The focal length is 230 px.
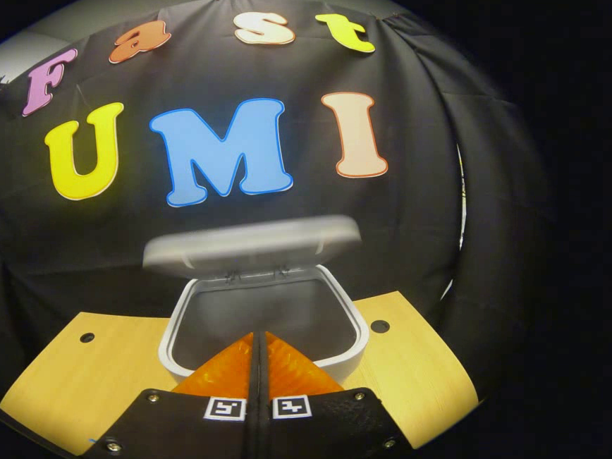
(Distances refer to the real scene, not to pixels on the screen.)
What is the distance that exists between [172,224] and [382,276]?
68.4 centimetres

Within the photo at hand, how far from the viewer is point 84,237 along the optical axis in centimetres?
41.5

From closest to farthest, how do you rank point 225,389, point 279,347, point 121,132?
1. point 225,389
2. point 279,347
3. point 121,132

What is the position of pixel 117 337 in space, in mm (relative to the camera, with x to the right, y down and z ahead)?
(-514, 348, 391)

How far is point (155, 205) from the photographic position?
488 millimetres

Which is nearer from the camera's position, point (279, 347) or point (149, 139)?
point (279, 347)

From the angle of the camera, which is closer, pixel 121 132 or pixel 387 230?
pixel 121 132

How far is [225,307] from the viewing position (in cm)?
29.8

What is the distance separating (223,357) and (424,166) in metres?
0.779

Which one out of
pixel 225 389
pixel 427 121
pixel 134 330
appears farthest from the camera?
pixel 427 121

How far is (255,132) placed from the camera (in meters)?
0.511

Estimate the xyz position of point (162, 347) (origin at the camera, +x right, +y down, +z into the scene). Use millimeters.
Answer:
(-134, 132, 157)

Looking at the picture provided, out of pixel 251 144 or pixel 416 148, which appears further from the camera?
pixel 416 148

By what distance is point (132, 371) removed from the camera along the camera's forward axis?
30.0 cm

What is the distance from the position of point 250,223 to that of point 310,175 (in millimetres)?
217

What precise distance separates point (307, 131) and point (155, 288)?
0.676m

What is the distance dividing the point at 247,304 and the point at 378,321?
431 mm

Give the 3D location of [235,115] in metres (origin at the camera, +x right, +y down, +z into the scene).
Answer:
(-0.161, -0.334, 0.482)

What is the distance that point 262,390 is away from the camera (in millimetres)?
73

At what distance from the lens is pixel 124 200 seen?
1.471 ft

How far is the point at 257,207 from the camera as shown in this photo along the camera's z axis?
57.5cm

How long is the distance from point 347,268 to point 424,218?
336mm

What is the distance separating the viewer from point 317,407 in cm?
5.7
